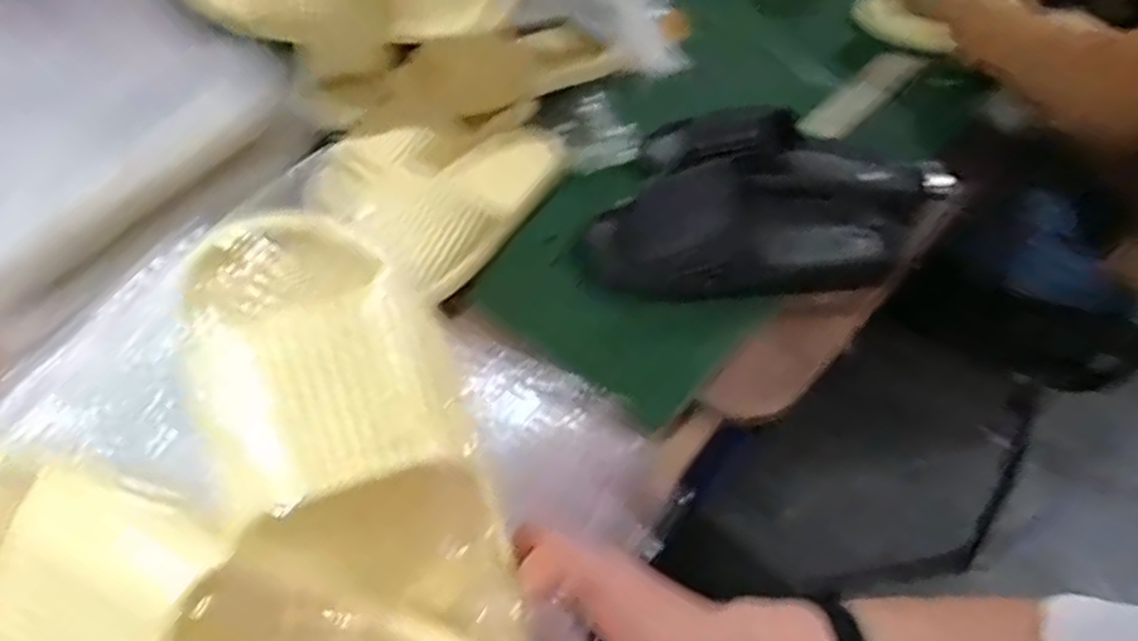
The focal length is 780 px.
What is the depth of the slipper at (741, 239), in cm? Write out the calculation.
Opposite edges: (574, 252), (908, 229)
Real size across the view ≈ 31.1 cm
Apparent size = √((908 − 574)² + (252 − 229)²) = 335 px
Distance from the camera = focal length × real size ÷ apparent size = 780 × 31.1 ÷ 335 = 72.4 cm
